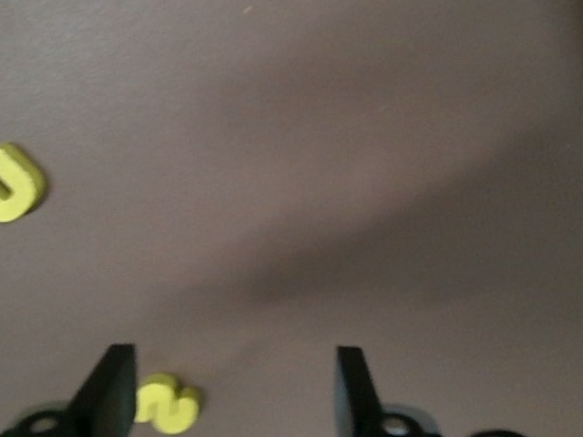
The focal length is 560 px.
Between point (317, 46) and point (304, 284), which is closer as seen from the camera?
point (317, 46)

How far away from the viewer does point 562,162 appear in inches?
7.93

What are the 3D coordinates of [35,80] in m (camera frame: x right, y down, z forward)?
(-0.092, -0.049, 0.191)

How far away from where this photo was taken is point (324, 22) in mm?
186

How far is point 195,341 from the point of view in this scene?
8.80 inches

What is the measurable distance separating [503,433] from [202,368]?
0.140 meters

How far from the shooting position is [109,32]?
0.186m

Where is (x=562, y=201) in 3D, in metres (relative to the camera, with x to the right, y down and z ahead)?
(0.100, -0.007, 0.206)

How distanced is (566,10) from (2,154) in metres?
0.202

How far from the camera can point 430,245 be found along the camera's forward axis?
0.212 meters

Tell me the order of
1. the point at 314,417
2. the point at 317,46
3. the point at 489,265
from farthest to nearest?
the point at 314,417, the point at 489,265, the point at 317,46

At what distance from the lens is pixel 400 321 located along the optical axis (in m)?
0.221

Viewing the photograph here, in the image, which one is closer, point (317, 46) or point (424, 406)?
point (317, 46)

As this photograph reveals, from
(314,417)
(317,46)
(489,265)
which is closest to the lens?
(317,46)

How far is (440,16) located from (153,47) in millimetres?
99

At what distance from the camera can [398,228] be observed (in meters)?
0.209

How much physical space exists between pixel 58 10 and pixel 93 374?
12.3cm

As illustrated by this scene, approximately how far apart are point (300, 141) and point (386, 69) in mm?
39

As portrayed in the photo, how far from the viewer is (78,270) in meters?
0.214

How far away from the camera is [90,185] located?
20.3cm

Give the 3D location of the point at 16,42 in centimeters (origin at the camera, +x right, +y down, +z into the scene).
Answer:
(-9.7, -6.2, 18.7)

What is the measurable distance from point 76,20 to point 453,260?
6.39 inches
